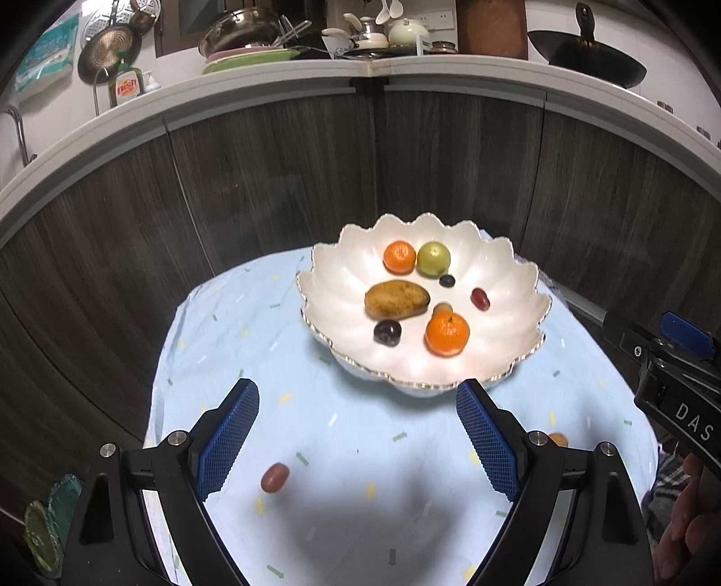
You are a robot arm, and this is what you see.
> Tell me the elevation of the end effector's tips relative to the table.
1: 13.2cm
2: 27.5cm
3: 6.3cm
1: 13.2cm
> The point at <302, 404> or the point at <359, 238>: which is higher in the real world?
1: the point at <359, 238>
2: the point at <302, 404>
1: the point at <359, 238>
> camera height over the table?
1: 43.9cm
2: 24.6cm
2: 24.6cm
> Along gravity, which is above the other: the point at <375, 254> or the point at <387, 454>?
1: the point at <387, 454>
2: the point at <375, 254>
2: the point at <375, 254>
